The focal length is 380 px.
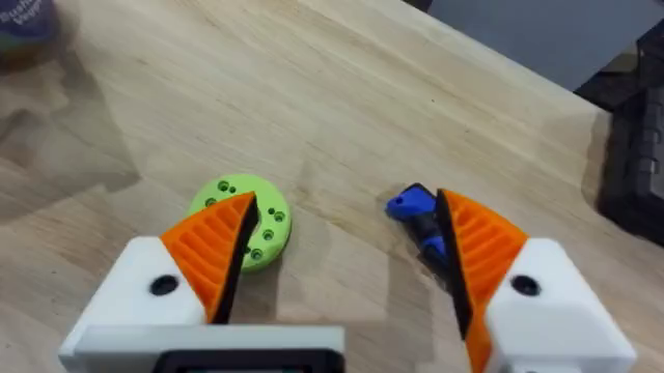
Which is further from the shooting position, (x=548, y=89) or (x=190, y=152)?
(x=548, y=89)

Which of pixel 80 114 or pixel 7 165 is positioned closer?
pixel 7 165

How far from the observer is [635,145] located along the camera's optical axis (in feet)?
1.363

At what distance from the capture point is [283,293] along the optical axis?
33.6cm

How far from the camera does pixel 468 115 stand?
0.448 meters

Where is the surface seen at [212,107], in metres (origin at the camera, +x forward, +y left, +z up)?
(0.390, 0.128, 0.076)

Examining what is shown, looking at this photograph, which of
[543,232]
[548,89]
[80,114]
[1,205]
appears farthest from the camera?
[548,89]

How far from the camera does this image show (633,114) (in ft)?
1.468

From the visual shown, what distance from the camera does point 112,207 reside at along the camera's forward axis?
1.100 feet

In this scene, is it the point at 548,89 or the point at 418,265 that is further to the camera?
the point at 548,89

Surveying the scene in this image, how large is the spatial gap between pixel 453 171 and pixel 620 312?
8.76 inches

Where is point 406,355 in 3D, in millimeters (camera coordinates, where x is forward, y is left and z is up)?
(336, -62, -156)

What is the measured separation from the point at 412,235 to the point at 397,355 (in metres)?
0.111

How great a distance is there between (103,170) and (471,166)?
14.63 inches

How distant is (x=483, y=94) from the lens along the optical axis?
46.4 centimetres

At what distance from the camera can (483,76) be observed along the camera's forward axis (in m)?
0.475

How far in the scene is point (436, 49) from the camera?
1.567ft

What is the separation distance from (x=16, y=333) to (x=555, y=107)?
593 mm

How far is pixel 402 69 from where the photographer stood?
455mm

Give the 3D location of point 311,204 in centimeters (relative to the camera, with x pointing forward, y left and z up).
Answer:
(37.2, 2.4, -2.3)

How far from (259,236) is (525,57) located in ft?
4.526

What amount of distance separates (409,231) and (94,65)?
1.175 feet

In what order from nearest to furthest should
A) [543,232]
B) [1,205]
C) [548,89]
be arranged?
1. [1,205]
2. [543,232]
3. [548,89]
